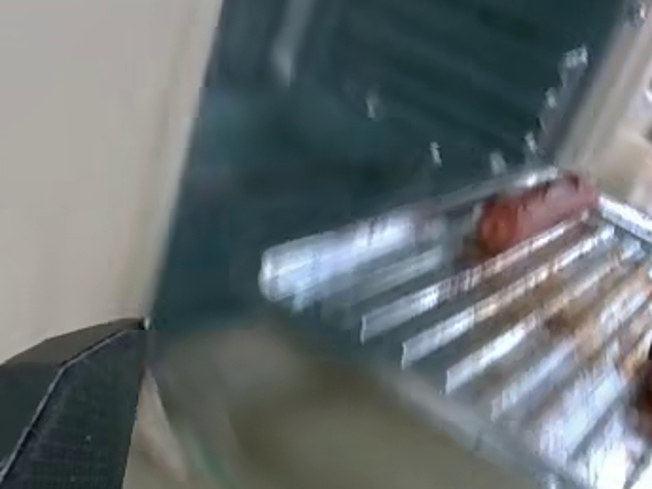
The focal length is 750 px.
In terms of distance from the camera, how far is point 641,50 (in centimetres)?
36.3

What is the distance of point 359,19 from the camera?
0.446 metres

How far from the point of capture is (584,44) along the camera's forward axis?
0.385m

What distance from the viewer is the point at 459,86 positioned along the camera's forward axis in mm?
433

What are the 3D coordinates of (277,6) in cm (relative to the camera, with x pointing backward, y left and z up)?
(-45.0, 2.8, 13.9)

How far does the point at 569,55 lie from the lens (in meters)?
0.392

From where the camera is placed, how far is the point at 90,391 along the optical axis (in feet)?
0.265

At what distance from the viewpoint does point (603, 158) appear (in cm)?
38.9

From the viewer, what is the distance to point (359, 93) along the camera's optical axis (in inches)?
17.93

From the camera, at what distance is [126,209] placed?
0.176 metres

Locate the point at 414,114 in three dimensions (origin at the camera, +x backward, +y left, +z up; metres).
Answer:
(-0.449, -0.052, 0.076)
